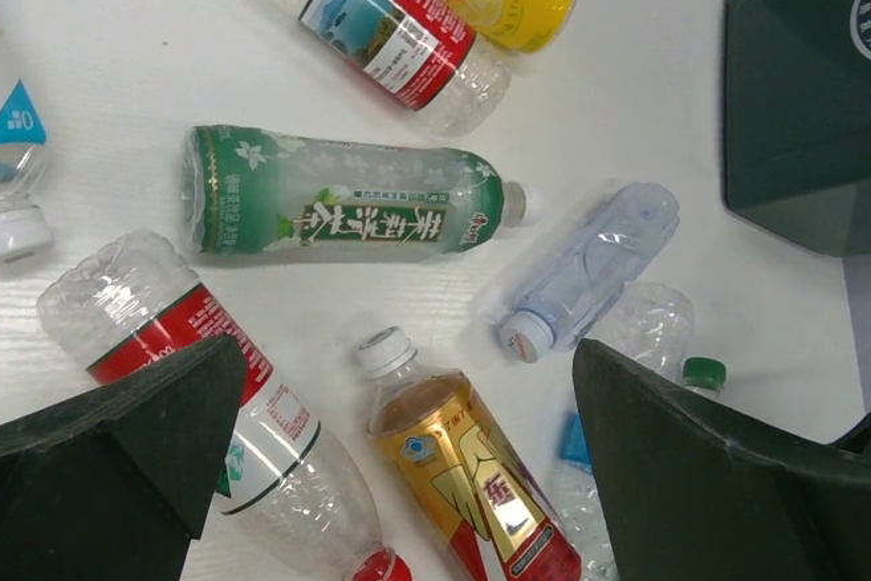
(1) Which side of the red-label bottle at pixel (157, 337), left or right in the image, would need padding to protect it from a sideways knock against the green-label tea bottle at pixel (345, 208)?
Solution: right
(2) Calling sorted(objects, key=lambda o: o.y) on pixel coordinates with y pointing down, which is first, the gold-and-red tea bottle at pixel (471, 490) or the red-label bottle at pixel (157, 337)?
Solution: the red-label bottle
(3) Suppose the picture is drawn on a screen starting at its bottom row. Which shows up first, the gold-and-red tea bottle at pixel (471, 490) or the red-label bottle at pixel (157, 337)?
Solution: the gold-and-red tea bottle
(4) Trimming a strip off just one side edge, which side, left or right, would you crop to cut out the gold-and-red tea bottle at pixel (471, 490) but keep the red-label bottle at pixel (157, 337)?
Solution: right
